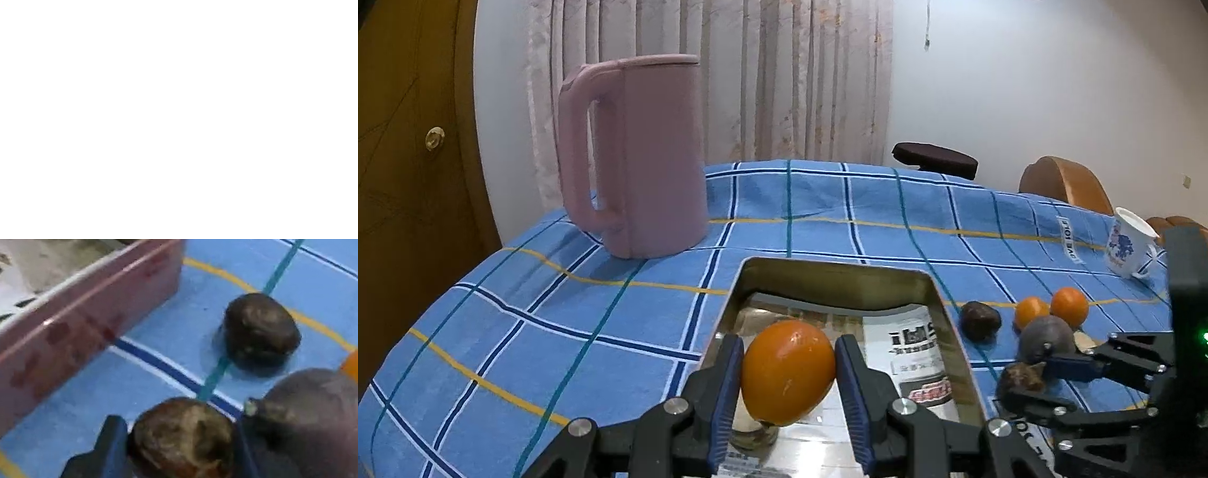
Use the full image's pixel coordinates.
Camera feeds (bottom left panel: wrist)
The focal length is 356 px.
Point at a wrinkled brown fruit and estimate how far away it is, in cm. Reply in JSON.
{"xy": [182, 450], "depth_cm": 10.1}
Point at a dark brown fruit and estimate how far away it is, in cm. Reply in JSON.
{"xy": [260, 329], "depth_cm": 15.9}
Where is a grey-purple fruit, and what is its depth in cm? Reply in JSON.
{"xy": [321, 426], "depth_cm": 10.3}
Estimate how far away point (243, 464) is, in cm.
9.8
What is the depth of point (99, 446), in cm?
9.6
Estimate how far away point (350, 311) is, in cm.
21.1
